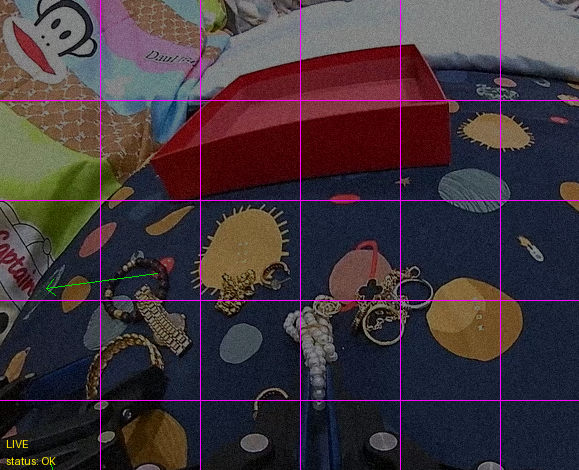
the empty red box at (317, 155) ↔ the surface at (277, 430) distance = 20.4 centimetres
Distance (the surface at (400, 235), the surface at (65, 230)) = 38.3 centimetres
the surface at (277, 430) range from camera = 8.0 centimetres
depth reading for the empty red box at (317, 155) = 25.0 centimetres
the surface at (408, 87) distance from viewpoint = 37.7 centimetres
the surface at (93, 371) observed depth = 17.8 centimetres
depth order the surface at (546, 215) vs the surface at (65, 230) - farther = the surface at (65, 230)
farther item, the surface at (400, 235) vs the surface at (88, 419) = the surface at (400, 235)
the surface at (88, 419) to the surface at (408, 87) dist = 43.2 centimetres
